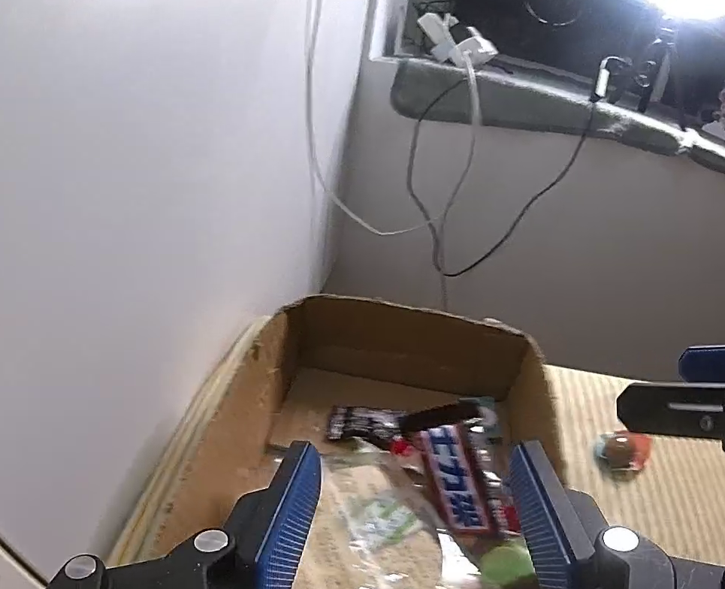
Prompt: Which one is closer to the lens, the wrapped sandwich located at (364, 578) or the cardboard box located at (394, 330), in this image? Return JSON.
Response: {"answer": "wrapped sandwich"}

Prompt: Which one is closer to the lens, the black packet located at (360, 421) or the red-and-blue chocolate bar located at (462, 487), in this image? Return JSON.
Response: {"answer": "red-and-blue chocolate bar"}

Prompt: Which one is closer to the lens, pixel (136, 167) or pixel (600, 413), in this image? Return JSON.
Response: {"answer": "pixel (136, 167)"}

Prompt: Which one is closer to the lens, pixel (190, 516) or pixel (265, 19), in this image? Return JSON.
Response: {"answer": "pixel (190, 516)"}

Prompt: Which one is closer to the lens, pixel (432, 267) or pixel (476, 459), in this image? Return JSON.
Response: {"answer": "pixel (476, 459)"}

